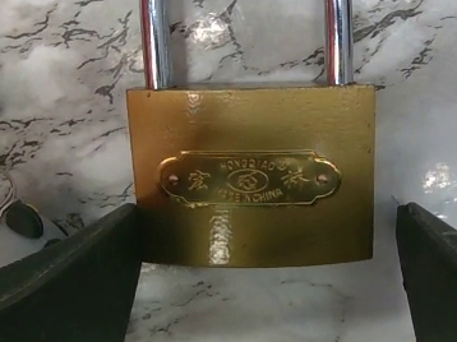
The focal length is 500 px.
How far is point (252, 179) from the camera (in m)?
0.132
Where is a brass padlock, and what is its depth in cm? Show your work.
Position in the image: (255, 174)
Edge pixels: (146, 75), (352, 75)
Apparent span = 352 - 146 = 206 px
Physical span: about 5.7 cm
Depth = focal length * physical span / apparent span = 500 * 5.7 / 206 = 13.8 cm
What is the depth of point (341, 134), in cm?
13.0
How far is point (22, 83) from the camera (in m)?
0.146
